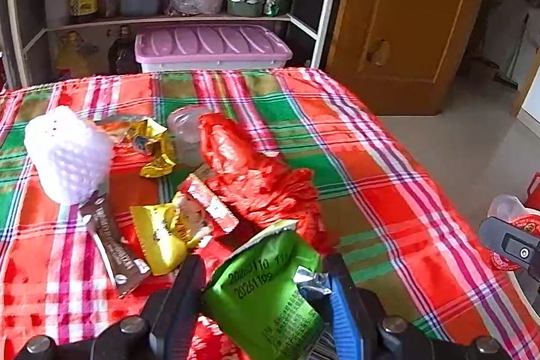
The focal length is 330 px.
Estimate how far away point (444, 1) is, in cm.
112.3
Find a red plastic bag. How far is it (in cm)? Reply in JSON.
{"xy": [267, 192], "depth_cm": 20.4}
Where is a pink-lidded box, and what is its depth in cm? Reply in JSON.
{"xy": [167, 48], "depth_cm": 96.9}
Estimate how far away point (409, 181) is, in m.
0.300
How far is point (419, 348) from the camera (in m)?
0.064
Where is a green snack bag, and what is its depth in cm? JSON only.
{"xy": [253, 297], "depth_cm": 9.6}
